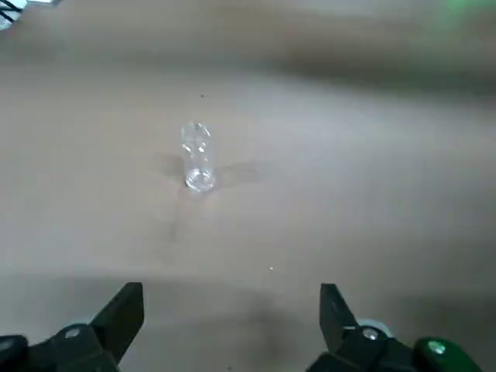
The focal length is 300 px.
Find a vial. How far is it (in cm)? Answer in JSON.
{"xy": [195, 135], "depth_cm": 34.6}
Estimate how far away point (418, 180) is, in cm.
32.9
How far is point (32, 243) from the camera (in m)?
0.262
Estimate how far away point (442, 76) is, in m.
0.443
